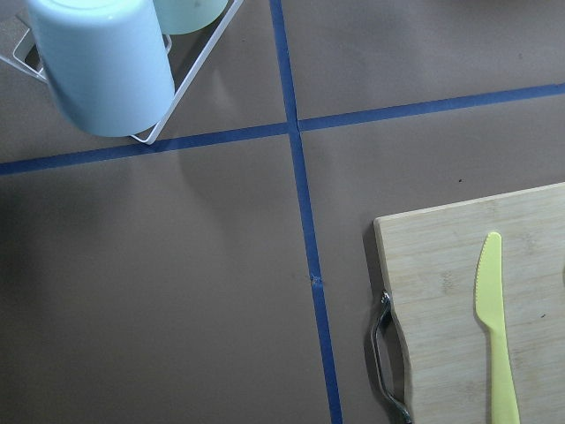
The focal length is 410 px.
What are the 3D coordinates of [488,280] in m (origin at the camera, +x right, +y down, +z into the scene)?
(0.172, 0.055, 0.344)

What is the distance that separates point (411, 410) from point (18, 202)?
0.379 meters

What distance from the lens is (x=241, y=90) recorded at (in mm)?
353

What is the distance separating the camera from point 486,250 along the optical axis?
0.344 m

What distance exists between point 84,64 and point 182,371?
255 millimetres

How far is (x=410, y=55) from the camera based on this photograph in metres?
0.356

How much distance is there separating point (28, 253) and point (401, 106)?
0.343 m

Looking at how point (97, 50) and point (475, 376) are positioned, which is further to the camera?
point (475, 376)

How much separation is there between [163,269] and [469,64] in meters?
0.319

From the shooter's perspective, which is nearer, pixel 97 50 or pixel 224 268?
pixel 97 50

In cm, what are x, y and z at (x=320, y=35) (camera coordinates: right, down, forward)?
(3.2, -15.4, 35.4)

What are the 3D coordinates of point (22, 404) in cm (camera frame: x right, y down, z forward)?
(-22.3, 16.2, 34.8)

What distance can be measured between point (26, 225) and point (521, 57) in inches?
17.80

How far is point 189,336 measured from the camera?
352 millimetres

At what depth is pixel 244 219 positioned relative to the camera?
35.3 cm

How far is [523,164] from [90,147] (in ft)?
1.227

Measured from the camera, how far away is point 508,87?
14.10 inches

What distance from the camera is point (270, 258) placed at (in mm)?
354

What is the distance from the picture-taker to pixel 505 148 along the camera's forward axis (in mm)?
358

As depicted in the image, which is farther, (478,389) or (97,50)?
(478,389)

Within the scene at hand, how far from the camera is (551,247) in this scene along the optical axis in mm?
347
